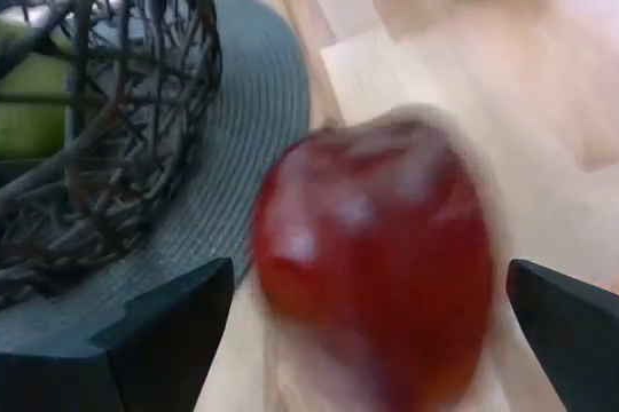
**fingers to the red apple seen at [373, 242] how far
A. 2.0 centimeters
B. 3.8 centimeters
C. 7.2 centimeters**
A

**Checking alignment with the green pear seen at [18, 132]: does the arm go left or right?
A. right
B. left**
B

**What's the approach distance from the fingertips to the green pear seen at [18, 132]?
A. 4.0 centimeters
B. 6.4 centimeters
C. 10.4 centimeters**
C

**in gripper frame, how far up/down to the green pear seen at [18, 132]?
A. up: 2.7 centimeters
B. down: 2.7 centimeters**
A

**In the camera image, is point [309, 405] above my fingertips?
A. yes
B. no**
B

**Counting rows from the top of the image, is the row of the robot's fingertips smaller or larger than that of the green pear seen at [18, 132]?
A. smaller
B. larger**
B

